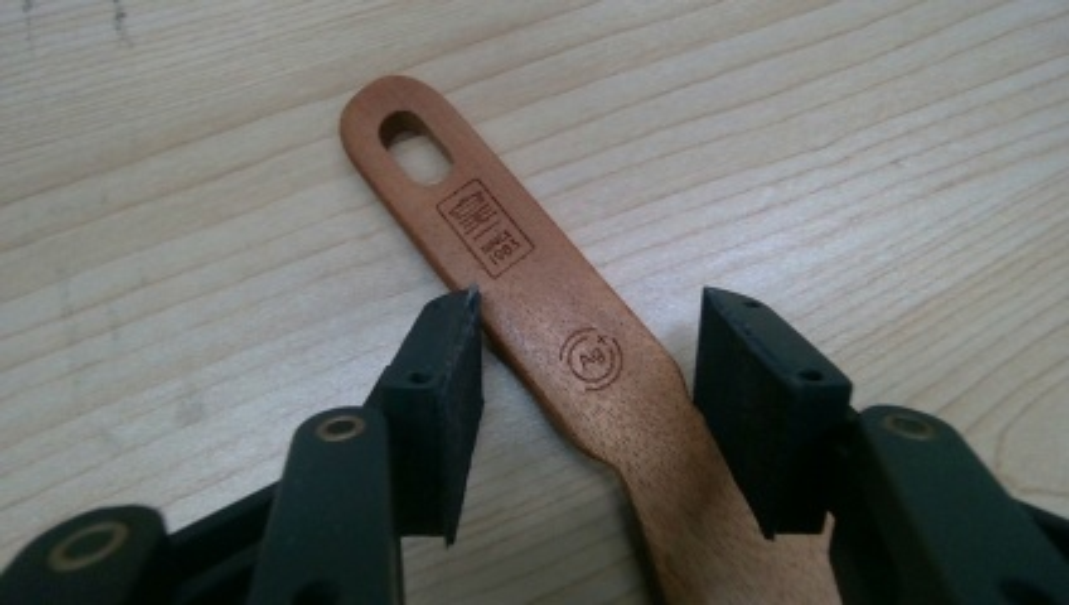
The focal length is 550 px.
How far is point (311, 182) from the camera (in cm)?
12.4
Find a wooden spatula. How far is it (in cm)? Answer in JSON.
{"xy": [555, 341], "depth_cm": 10.5}
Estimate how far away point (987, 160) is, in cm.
12.7
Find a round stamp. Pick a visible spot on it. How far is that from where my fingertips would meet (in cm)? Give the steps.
Where the fingertips would meet: pixel (581, 339), depth ~ 11.4 cm
Round stamp: pixel (593, 356), depth ~ 10.4 cm
Forward = object depth - fingertip depth = 10.4 - 11.4 = -1.0 cm
Right of the fingertips ~ 0.1 cm
Down from the fingertips ~ 0.3 cm
Distance = sqrt(forward**2 + right**2 + down**2) = sqrt((-1.0)**2 + 0.1**2 + 0.3**2) = 1.0 cm
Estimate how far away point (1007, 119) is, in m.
0.130
